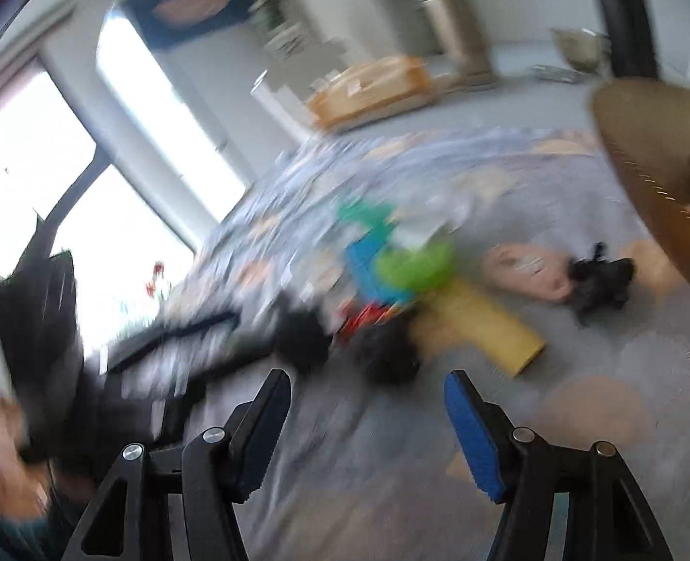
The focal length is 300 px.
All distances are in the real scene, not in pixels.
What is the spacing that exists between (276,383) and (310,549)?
0.099 meters

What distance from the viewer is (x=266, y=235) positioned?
320mm

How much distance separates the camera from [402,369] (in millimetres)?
138

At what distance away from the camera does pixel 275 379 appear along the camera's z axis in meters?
0.104

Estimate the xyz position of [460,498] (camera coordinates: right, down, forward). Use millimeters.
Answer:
(49, 94, 97)

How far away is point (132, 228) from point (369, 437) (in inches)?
69.59

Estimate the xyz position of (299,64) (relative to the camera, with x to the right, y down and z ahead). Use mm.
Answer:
(-123, -541, 601)

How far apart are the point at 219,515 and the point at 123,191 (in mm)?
1781

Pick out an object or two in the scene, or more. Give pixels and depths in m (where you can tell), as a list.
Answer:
- brown bowl (662, 188)
- yellow box (492, 328): 0.133 m

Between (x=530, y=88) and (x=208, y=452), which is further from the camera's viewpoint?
(x=530, y=88)

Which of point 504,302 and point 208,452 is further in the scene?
point 504,302

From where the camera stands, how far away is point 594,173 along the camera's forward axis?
168 millimetres

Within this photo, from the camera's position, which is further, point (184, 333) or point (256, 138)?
point (256, 138)

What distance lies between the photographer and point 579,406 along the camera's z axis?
0.095 metres

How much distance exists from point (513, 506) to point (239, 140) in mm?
1158

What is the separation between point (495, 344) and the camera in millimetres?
129

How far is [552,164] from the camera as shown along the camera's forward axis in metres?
0.195

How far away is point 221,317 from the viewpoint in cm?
20.1
